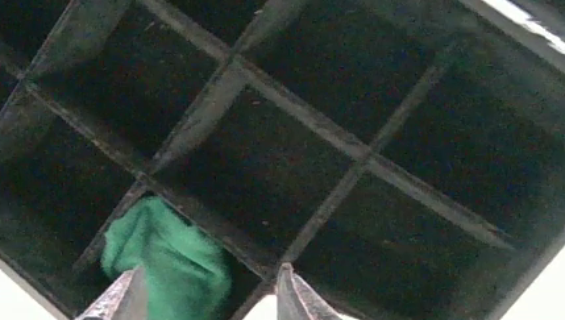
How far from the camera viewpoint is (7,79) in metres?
0.354

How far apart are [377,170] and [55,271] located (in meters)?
0.178

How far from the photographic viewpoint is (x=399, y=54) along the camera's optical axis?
33.1 cm

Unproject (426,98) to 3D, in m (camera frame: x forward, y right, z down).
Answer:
(0.331, 0.078, -0.033)

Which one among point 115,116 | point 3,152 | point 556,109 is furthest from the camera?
point 115,116

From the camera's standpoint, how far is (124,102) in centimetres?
34.8

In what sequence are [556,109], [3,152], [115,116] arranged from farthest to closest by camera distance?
[115,116], [3,152], [556,109]

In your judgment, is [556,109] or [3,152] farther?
[3,152]

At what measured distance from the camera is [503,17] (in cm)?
26.4

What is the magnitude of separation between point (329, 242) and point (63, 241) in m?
0.158

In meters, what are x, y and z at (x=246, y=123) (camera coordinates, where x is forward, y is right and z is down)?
(0.342, -0.022, -0.021)

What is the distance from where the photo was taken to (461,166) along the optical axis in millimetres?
328

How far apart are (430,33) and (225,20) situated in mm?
114

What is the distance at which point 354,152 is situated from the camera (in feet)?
0.972

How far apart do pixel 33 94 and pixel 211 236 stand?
125 millimetres

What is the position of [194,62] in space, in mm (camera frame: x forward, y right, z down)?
(346, -54, -58)

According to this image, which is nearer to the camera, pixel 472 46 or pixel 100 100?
pixel 472 46

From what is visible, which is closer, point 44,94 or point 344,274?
point 44,94

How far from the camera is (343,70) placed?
336 millimetres

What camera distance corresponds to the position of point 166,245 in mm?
292

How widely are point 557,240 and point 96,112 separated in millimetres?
253

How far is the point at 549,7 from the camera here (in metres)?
0.264

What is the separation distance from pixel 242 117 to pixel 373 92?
76 millimetres
